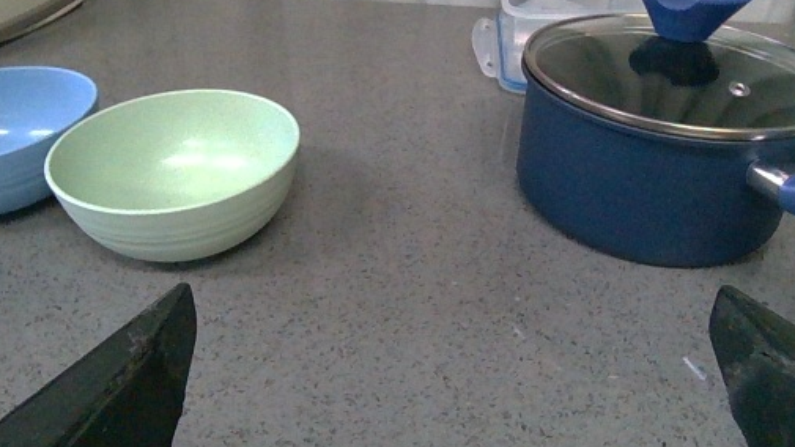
Question: If this photo were printed and then turned round through a full circle, which side would the green bowl near (170, 177) be on, left or right?
Answer: left

Question: For someone looking through this camera's viewfinder, is the dark blue saucepan on their right or left?
Answer: right

